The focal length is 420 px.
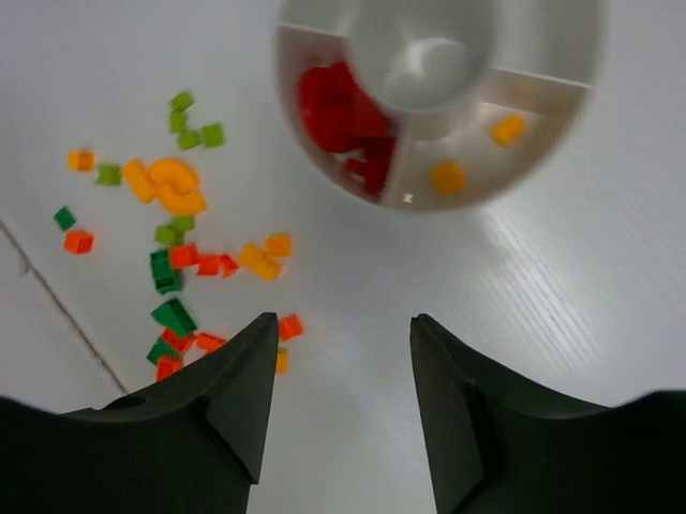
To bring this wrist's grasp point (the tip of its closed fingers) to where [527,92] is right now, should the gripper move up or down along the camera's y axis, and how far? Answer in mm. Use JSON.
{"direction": "up", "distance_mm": 105}

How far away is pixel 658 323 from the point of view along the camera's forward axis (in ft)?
0.887

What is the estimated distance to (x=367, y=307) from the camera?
1.023 ft

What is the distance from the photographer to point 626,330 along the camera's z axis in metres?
0.275

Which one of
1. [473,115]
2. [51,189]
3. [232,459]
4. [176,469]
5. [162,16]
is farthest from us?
[51,189]

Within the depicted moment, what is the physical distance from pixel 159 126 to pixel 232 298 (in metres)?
0.145

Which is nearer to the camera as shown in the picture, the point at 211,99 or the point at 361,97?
the point at 361,97

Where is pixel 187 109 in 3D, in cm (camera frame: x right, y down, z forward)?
(-12.5, -11.6, 31.9)

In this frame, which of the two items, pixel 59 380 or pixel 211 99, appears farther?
pixel 59 380

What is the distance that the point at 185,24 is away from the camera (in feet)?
1.013

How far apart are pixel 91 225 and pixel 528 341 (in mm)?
359

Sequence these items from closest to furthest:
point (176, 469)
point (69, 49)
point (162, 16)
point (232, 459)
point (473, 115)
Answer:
point (176, 469) < point (232, 459) < point (473, 115) < point (162, 16) < point (69, 49)

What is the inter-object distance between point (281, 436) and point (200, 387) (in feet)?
0.943

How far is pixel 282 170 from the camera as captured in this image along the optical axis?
12.20 inches

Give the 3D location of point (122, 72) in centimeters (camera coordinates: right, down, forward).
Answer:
(-17.8, -14.9, 32.6)

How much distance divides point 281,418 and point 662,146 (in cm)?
32.9

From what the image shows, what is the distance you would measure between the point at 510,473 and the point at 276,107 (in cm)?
29.1

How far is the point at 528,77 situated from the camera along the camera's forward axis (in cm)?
18.3

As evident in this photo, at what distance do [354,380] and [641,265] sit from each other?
0.211 meters

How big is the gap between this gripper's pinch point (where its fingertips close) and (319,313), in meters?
0.174

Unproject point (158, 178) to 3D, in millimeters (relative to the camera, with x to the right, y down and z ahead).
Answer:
(-151, -66, 328)

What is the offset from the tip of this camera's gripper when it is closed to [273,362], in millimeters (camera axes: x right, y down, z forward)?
(-24, 14, 0)

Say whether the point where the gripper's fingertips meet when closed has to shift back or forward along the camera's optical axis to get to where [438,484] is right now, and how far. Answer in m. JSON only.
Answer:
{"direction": "back", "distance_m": 0.038}

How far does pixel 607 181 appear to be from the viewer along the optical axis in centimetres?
26.4

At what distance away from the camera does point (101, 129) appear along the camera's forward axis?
0.338m

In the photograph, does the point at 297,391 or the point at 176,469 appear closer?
the point at 176,469

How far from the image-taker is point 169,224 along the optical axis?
0.336 metres
